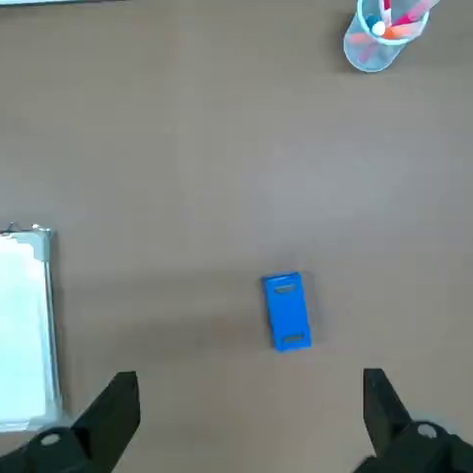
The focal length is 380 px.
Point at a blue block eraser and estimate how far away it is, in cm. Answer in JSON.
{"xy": [284, 288], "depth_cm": 55.0}
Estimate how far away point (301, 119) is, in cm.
56.9
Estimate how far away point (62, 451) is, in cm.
9.2
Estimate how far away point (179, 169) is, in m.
0.569
